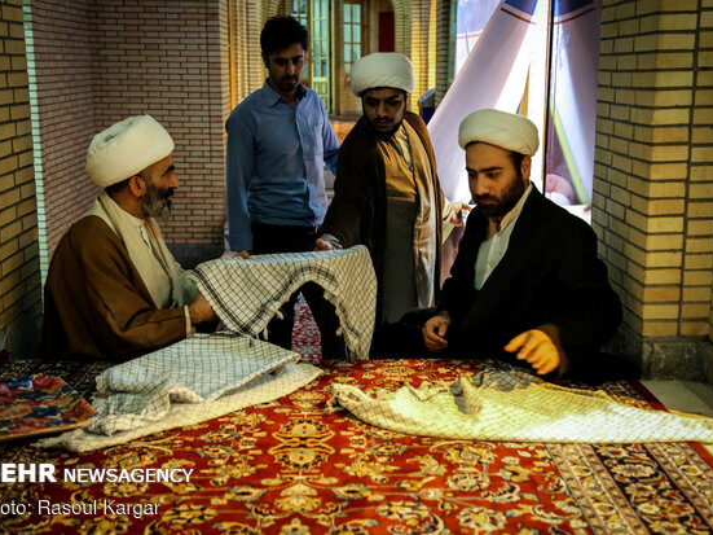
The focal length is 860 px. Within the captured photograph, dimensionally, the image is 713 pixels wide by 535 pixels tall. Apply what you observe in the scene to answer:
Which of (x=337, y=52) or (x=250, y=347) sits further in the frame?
(x=337, y=52)

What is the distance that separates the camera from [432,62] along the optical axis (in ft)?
57.6

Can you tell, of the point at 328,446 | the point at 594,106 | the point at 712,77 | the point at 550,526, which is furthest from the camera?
the point at 594,106

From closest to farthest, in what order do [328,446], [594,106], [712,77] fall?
[328,446] → [712,77] → [594,106]

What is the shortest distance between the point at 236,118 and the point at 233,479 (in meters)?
3.13

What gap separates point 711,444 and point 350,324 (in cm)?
153

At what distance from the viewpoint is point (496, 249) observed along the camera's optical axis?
3724 mm

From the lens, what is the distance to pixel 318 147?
5.61m

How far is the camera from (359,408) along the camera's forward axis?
10.2 feet

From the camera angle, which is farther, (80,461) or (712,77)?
(712,77)

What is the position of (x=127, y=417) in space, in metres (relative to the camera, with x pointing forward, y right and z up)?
(2.96, -0.79, -0.52)

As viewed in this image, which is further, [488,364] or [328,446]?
[488,364]

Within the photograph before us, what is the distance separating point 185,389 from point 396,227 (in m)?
2.15

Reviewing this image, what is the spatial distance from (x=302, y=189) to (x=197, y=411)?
2.63 meters

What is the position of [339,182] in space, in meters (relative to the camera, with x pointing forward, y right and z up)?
(4.87, -0.10, 0.48)

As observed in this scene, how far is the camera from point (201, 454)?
2.83m

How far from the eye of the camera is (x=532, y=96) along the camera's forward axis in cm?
640

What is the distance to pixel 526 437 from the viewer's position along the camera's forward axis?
2.93m

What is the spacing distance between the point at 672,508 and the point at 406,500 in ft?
2.54

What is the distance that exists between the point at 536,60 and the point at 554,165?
1.02 m

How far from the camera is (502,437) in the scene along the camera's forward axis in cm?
293

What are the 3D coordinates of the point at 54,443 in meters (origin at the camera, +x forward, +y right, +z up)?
(2.86, -1.00, -0.59)

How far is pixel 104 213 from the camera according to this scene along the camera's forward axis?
12.3 ft
